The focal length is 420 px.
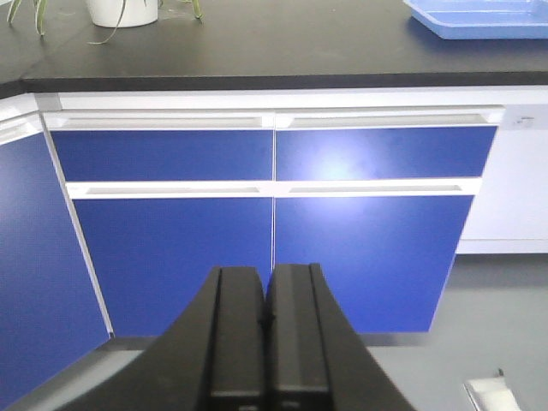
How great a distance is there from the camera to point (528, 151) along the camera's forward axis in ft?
3.636

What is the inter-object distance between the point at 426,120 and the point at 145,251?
0.584 meters

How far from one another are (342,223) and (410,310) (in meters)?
0.312

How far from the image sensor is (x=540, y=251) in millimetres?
1305

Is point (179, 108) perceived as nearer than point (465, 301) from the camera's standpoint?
Yes

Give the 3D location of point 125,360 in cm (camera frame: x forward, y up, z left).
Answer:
(108.6, -44.4, 35.6)

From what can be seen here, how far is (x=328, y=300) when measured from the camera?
0.330 ft

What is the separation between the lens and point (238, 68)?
2.166ft

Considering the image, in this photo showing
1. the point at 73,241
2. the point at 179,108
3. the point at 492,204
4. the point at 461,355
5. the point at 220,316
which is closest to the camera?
the point at 220,316

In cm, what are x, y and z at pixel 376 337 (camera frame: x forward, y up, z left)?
(111.2, -39.4, -29.2)

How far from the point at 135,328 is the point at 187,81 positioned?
627 mm

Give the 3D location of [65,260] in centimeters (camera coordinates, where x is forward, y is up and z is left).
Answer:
(83.0, -14.3, 38.9)

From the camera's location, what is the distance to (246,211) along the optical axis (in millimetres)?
802

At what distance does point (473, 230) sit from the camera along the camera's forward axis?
125.2cm

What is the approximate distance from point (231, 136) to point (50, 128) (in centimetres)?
29.9

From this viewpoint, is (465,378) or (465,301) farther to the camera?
(465,301)

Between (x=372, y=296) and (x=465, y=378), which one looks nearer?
(x=372, y=296)

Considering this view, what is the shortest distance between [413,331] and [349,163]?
1.673 feet

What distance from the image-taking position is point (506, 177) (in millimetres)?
1153

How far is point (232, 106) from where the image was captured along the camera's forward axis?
0.679 meters

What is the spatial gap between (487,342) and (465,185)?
0.553 metres

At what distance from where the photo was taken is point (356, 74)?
629 millimetres

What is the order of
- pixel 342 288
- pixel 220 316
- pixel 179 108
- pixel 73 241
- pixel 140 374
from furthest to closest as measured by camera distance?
pixel 342 288, pixel 73 241, pixel 179 108, pixel 220 316, pixel 140 374
